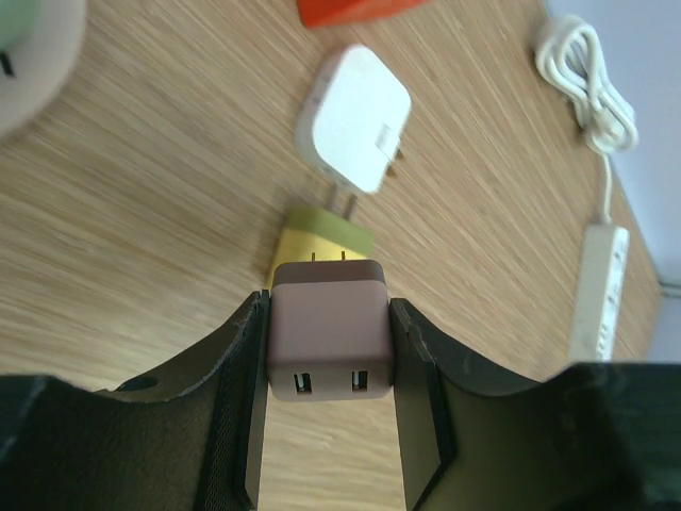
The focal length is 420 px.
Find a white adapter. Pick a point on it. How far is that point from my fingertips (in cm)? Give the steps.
Where the fingertips would meet: at (332, 309), depth ≈ 14.9 cm
White adapter: at (355, 111), depth ≈ 20.9 cm
Ahead = object depth − fingertip depth = 20.9 − 14.9 = 6.0 cm
Right of the fingertips ≈ 1.1 cm
Down from the fingertips ≈ -9.1 cm
Distance = √(ahead² + right² + down²) = √(6.0² + 1.1² + (-9.1)²) = 11.0 cm
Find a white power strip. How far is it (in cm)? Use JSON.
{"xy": [607, 242], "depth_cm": 45.0}
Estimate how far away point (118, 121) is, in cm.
15.5
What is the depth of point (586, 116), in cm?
39.6
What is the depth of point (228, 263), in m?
0.191
